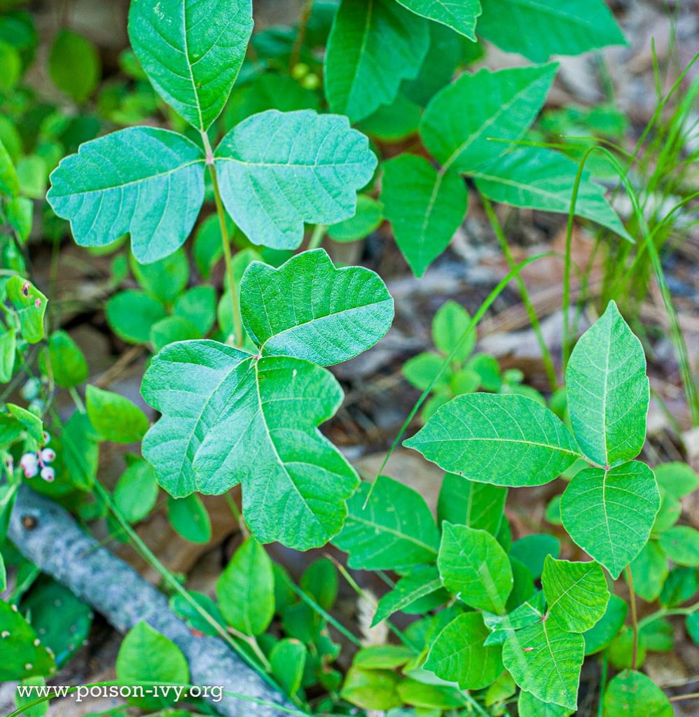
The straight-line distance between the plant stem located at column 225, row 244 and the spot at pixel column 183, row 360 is 6.1 cm.
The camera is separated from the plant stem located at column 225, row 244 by 34.9 cm.
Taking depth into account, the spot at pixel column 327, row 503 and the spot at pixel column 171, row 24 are 16.8 cm apart.
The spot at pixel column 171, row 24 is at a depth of 32.2 cm.
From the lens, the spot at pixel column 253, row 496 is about 29.5 cm away.
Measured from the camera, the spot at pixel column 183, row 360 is 30.6 cm away.
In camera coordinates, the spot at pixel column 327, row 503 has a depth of 29.1 cm.
